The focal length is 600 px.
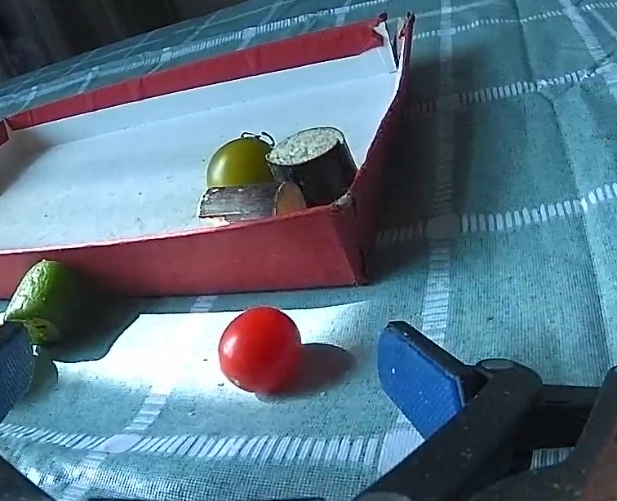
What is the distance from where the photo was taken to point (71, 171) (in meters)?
0.382

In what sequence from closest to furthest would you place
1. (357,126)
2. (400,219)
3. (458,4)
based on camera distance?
1. (400,219)
2. (357,126)
3. (458,4)

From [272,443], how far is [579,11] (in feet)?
1.099

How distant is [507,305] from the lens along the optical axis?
18.6cm

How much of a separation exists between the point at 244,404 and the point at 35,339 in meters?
0.107

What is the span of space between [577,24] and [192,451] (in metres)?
0.323

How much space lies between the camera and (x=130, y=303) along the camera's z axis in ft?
0.812

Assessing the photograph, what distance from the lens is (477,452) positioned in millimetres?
73

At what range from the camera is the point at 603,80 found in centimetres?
26.9

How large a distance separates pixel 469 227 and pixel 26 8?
1093 millimetres

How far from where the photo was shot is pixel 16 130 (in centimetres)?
43.9

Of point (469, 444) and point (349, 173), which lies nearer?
point (469, 444)

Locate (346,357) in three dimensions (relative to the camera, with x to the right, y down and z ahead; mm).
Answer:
(12, 34, 191)

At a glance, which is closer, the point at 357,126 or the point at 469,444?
the point at 469,444

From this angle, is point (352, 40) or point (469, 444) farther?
point (352, 40)

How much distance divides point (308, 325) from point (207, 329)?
39 mm

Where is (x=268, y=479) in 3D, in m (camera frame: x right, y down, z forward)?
(-0.009, 0.059, 0.150)

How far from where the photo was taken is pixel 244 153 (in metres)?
0.262

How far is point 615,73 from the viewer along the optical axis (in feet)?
0.881

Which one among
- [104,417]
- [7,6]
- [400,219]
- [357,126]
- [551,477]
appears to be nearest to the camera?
[551,477]

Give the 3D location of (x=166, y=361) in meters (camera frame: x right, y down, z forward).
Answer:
(-0.050, 0.041, 0.215)

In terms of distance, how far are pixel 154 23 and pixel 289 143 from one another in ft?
4.121

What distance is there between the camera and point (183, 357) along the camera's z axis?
8.45 inches
